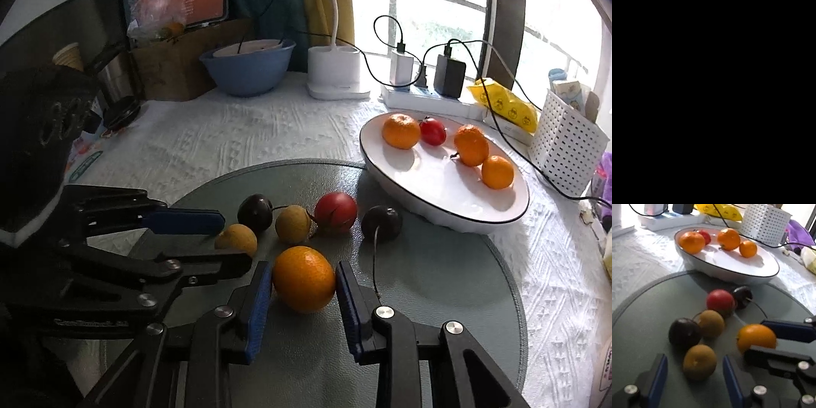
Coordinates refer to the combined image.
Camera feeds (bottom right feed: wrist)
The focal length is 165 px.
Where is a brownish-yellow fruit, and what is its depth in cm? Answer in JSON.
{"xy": [699, 361], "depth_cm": 11.6}
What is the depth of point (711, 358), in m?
0.119
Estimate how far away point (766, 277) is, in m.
0.196
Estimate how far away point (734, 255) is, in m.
0.278
